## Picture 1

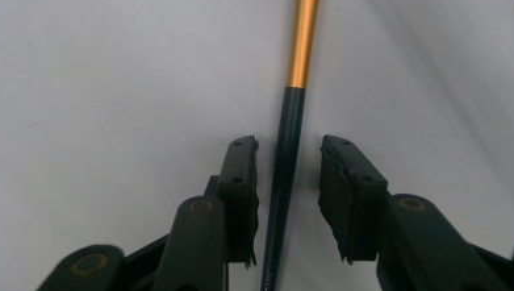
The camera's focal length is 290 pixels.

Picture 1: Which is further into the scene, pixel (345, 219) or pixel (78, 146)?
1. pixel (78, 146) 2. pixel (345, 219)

1

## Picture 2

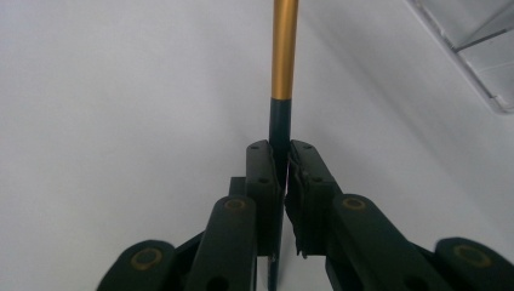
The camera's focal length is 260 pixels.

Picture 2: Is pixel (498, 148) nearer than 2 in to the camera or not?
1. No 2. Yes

1

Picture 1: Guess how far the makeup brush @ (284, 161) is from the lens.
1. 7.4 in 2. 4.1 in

2

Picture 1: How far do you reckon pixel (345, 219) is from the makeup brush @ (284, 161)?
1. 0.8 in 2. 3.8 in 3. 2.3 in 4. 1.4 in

4

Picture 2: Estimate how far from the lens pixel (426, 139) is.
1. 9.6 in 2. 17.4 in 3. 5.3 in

3

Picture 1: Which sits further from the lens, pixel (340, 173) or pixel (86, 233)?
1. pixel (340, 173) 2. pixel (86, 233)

2

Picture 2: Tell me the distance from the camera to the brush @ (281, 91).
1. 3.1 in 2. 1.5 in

1

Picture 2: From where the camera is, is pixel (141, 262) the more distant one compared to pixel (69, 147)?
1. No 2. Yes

1

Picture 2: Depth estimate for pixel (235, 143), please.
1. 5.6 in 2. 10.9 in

1

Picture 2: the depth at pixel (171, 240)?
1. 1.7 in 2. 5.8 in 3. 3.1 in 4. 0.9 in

2

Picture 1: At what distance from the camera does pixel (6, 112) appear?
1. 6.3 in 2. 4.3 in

2

